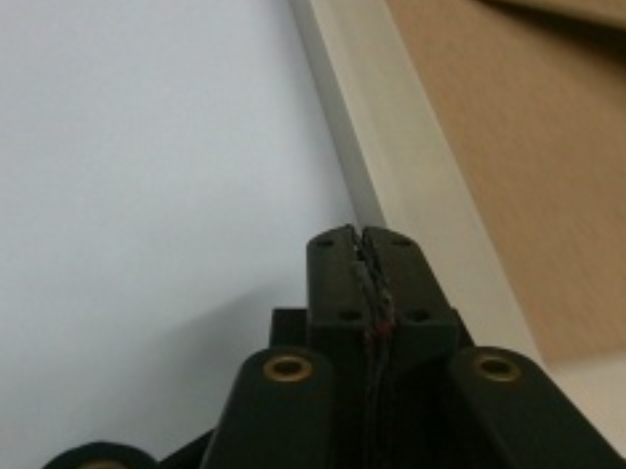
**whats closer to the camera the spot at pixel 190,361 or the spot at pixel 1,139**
The spot at pixel 190,361.

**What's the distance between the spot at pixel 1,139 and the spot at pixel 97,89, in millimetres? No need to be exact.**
Roughly 31 millimetres.

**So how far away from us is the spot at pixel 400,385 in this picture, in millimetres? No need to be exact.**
Roughly 77 millimetres.

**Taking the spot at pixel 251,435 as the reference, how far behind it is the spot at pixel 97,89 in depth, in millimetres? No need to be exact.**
Roughly 114 millimetres.

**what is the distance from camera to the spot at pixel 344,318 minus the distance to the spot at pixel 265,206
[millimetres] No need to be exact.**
Roughly -75 millimetres.

